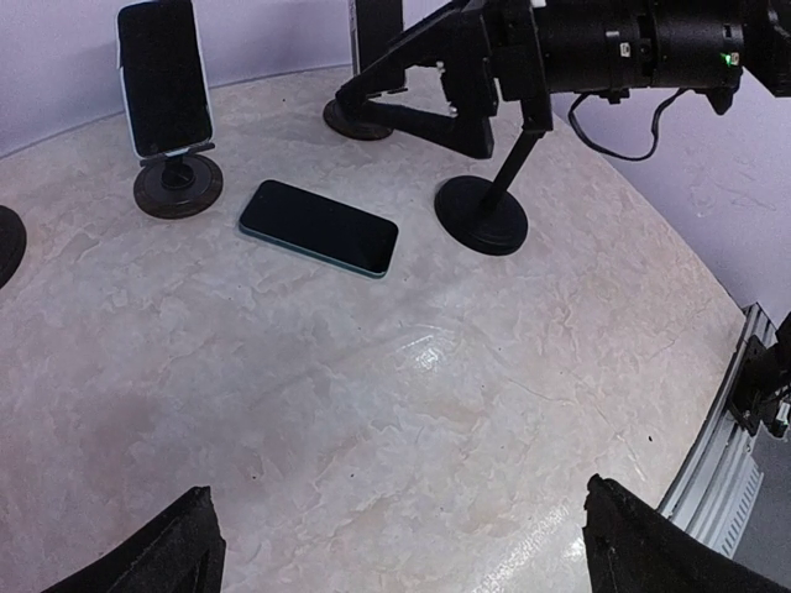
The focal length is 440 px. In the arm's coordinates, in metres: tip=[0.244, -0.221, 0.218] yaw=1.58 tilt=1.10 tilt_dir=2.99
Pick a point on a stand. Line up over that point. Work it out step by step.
Stand: at (179, 185)
Where the gripper would land: (313, 548)
Error right in the picture ≈ -0.161 m
Error up in the picture ≈ 0.300 m
Picture right, in the arm's axes = (cos(yaw), sin(yaw)) = (cos(1.58), sin(1.58)) = (-0.009, 1.000)
Picture up, in the arm's axes = (-sin(yaw), cos(yaw)) = (-1.000, -0.009)
Move = error right × picture right + error up × picture up = -0.161 × (-0.009, 1.000) + 0.300 × (-1.000, -0.009) = (-0.299, -0.164) m
Target = tip + move = (0.244, -0.221) + (-0.299, -0.164) = (-0.055, -0.385) m
Distance to move = √((-0.299)² + (-0.164)²) = 0.341 m
Lined up already (within 0.02 m)? 0.341 ≥ 0.02, so no
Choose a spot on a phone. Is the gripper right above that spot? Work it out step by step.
Phone: at (330, 231)
Where the gripper would land: (313, 548)
Error right in the picture ≈ -0.005 m (measured parallel to the ground, though from here the point appears right of the landing spot)
Error up in the picture ≈ 0.273 m
Picture right, in the arm's axes = (cos(yaw), sin(yaw)) = (cos(1.58), sin(1.58)) = (-0.009, 1.000)
Picture up, in the arm's axes = (-sin(yaw), cos(yaw)) = (-1.000, -0.009)
Move = error right × picture right + error up × picture up = -0.005 × (-0.009, 1.000) + 0.273 × (-1.000, -0.009) = (-0.273, -0.007) m
Target = tip + move = (0.244, -0.221) + (-0.273, -0.007) = (-0.029, -0.228) m
Distance to move = √((-0.273)² + (-0.007)²) = 0.273 m
Lined up (within 0.02 m)? 0.273 ≥ 0.02, so no
